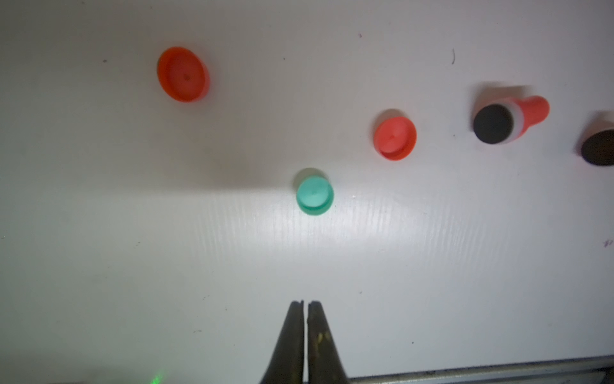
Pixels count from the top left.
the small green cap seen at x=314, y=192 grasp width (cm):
3
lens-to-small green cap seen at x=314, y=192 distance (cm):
15
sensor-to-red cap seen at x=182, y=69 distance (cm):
12
